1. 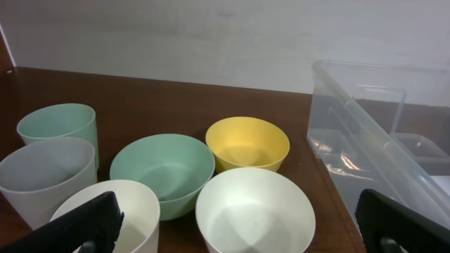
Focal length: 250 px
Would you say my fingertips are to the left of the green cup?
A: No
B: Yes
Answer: A
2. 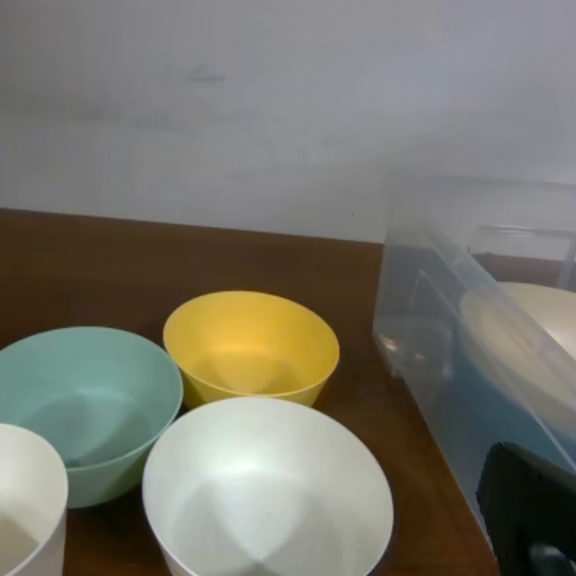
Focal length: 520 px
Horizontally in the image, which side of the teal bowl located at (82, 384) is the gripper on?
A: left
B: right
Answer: B
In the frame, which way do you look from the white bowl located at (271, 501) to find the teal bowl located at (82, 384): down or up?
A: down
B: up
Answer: B
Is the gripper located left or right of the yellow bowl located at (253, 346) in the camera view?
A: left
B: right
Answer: A
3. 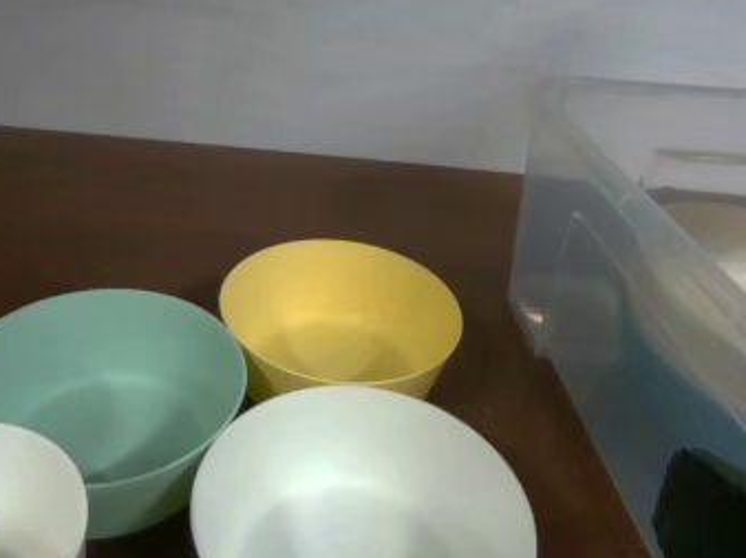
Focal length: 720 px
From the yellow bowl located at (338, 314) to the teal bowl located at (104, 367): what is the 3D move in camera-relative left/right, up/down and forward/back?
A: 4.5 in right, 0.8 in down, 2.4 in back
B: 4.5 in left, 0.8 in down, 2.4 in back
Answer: B
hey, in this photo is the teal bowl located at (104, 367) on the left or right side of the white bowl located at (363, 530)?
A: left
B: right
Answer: A
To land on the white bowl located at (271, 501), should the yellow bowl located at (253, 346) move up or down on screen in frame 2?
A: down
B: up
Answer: A
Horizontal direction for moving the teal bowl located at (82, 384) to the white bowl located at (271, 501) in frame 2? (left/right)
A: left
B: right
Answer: B
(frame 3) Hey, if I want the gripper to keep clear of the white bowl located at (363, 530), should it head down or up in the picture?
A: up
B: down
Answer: A
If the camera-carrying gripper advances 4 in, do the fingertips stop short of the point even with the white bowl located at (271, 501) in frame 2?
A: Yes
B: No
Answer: A
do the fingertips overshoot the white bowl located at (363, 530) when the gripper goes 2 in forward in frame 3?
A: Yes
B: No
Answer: B
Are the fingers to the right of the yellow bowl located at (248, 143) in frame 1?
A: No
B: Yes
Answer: A
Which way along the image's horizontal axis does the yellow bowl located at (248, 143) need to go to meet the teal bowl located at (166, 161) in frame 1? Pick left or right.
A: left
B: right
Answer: A
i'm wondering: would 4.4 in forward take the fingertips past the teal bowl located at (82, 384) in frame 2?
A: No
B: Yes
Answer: A
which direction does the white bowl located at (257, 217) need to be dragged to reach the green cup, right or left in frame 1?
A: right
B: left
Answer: B
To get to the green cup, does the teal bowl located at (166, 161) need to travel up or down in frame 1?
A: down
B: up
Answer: B
